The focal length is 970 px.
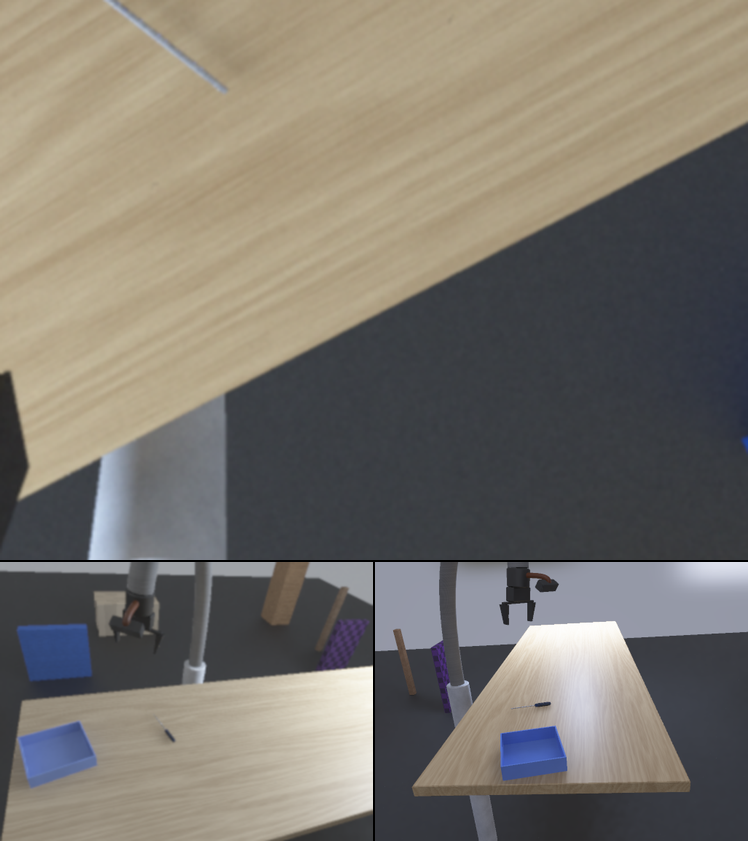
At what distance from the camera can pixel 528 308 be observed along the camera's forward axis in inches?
65.28

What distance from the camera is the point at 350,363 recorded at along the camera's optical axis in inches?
66.29

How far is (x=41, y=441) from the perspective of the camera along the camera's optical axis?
547 millimetres

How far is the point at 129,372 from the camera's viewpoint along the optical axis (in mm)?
523

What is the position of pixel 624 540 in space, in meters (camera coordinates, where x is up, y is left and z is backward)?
(-0.542, -0.517, -2.091)

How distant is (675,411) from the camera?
1863 mm

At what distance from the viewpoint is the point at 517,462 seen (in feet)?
6.227

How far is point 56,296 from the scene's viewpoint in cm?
48.5

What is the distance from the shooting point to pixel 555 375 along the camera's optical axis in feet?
5.792

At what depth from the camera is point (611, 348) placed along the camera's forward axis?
174.2 cm
